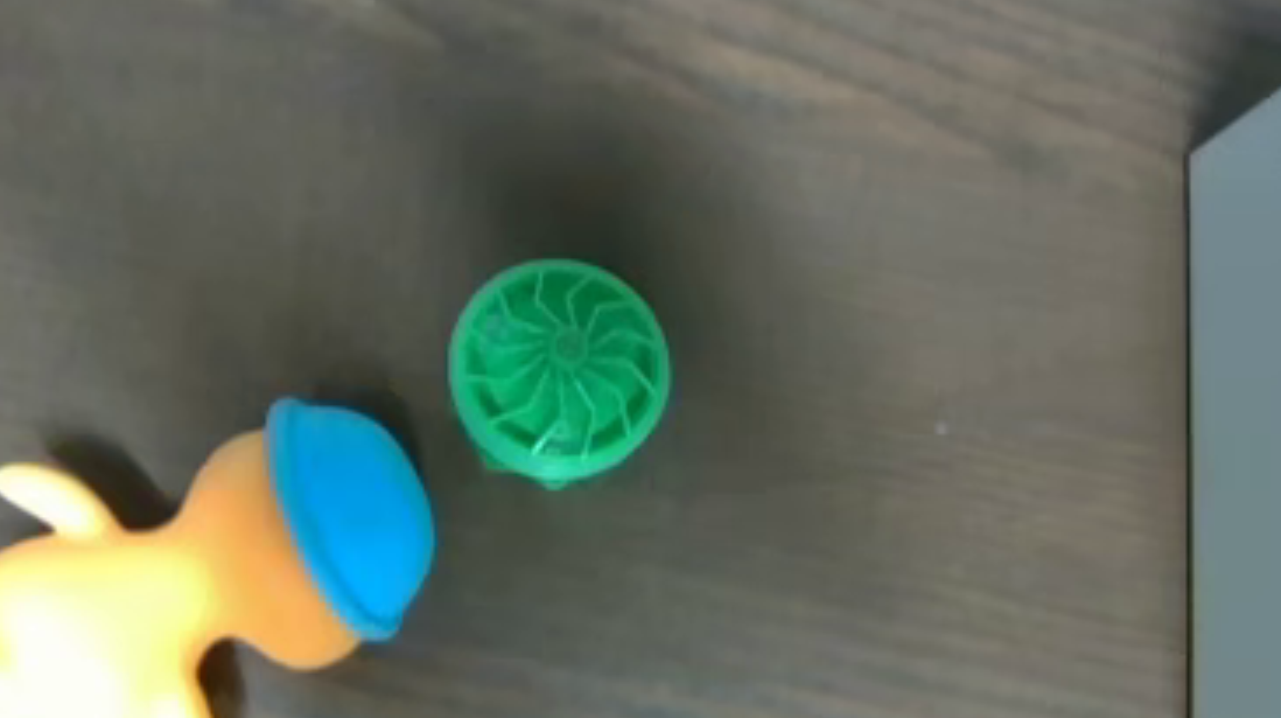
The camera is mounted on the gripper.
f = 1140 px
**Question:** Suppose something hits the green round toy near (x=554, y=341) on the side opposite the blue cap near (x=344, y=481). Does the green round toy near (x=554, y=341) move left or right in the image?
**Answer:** left

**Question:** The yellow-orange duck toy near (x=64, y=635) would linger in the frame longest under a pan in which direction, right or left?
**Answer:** left

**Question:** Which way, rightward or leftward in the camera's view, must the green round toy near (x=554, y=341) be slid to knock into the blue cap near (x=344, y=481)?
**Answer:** leftward

